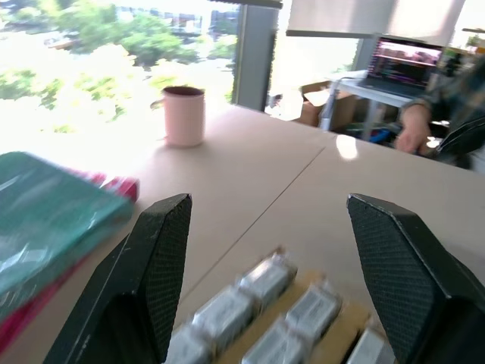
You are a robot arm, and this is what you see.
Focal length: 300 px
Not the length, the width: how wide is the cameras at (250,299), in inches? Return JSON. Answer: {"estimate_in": 1.2}
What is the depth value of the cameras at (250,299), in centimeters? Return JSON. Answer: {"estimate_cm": 21.7}
